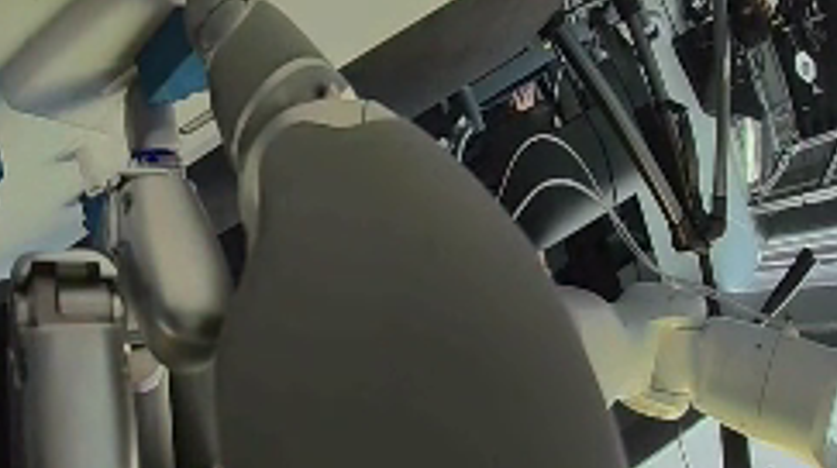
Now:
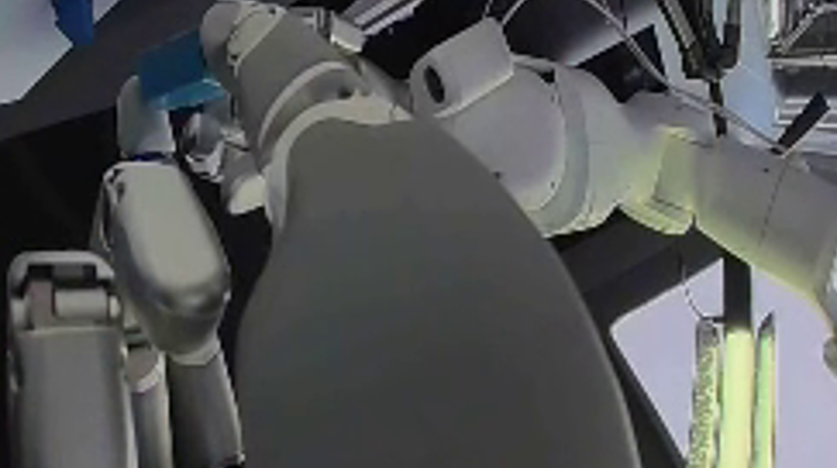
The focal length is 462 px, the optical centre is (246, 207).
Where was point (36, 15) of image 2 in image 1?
[66, 215]
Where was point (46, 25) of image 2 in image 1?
[74, 223]
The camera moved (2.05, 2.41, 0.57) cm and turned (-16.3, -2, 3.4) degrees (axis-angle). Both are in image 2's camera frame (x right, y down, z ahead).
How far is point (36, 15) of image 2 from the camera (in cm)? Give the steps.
Same point in image 1: (66, 215)
Lens distortion: too large to triangulate
Estimated depth ≈ 23.1 cm
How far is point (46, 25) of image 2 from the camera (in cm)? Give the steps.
Same point in image 1: (74, 223)
Lens distortion: too large to triangulate
Estimated depth ≈ 25.3 cm
